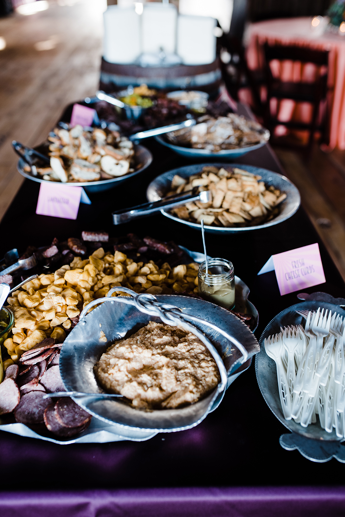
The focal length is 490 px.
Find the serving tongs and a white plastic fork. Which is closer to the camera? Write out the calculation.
Serving tongs: pixel (158, 205), depth ≈ 97.2 cm
White plastic fork: pixel (315, 384), depth ≈ 62.9 cm
Depths: 62.9 < 97.2
Closer: white plastic fork
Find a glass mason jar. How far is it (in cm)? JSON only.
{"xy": [217, 282], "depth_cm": 75.3}
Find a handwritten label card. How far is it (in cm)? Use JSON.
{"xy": [296, 269], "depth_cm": 87.0}
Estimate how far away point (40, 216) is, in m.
1.10
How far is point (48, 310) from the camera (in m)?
0.77
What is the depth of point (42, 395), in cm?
66.8
